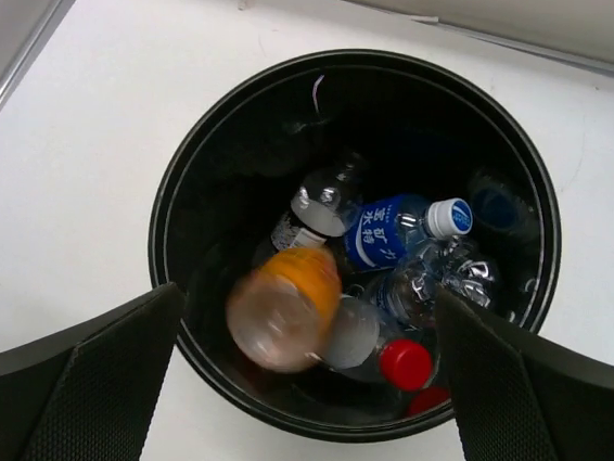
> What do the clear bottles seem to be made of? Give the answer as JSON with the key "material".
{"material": "plastic"}
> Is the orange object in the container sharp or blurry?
Blurry
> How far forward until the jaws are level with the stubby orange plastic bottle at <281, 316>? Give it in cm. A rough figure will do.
approx. 7 cm
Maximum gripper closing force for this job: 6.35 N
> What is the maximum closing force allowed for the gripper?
The gripper's maximum closing force is 6.35 N.
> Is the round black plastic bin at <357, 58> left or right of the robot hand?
right
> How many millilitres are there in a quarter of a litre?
250 millilitres
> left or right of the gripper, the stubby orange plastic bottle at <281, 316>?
left
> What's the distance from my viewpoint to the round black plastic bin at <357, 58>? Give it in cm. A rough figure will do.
approx. 27 cm
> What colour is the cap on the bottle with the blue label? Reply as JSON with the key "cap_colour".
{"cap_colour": "white"}
